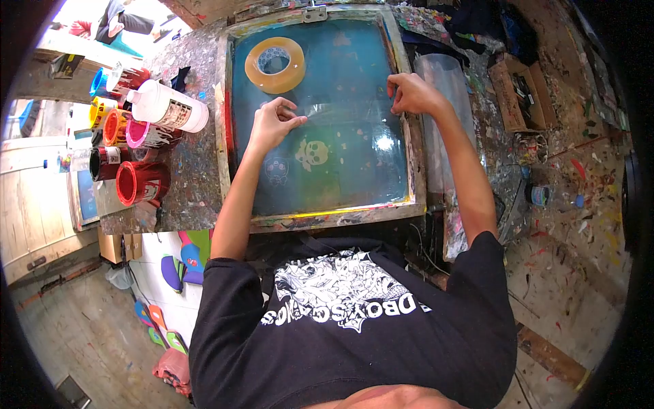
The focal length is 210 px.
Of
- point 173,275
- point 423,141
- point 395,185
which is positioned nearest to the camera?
point 423,141

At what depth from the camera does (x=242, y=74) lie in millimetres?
426

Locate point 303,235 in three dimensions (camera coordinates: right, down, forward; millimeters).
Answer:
(-35, 72, 467)

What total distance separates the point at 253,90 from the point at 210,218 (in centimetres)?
34.1

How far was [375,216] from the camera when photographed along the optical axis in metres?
0.435

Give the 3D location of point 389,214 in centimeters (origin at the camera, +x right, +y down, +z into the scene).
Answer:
(14.9, 2.6, 43.3)

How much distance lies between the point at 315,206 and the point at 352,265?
174mm

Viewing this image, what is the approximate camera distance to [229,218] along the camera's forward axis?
1.177ft

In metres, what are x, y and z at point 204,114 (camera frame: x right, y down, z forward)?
(-0.284, -0.219, 0.425)

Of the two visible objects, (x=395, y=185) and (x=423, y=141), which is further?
(x=395, y=185)

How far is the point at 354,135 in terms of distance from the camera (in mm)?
442

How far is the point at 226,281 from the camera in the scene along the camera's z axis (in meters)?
0.301

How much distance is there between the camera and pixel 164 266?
1146mm

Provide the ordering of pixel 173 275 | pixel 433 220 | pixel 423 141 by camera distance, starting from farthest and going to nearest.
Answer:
pixel 173 275, pixel 433 220, pixel 423 141

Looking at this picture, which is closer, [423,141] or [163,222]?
[423,141]

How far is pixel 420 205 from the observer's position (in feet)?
1.395

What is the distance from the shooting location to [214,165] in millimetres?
472

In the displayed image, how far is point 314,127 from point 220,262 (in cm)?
33.8

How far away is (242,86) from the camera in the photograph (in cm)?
43.5

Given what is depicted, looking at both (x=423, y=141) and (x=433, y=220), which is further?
(x=433, y=220)

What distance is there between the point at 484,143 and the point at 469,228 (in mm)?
285

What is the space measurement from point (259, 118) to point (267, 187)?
16.3 cm

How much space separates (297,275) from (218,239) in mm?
162
